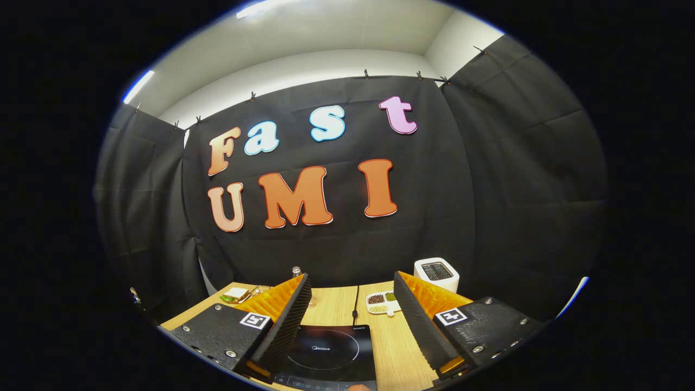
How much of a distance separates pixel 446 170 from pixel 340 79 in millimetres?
925

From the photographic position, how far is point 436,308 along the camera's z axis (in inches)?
2.99

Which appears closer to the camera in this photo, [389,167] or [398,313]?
[398,313]

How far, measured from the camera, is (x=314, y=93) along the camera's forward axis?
2.901 feet

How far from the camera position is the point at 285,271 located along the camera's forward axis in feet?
2.760

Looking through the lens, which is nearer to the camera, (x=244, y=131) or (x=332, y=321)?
(x=332, y=321)

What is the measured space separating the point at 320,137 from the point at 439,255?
963 mm

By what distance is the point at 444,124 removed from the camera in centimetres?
85.1

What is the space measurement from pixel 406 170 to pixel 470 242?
23.92 inches

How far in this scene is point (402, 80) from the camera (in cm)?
88.6

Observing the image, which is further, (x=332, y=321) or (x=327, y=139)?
(x=327, y=139)

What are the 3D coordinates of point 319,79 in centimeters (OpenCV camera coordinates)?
(-21.5, -100.1, 97.9)

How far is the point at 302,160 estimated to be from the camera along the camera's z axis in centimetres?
85.7

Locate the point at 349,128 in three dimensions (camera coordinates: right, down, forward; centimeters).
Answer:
(0.6, -42.5, 86.2)

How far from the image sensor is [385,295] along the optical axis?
589 mm

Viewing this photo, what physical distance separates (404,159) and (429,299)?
848mm

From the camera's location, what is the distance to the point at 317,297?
26.37 inches
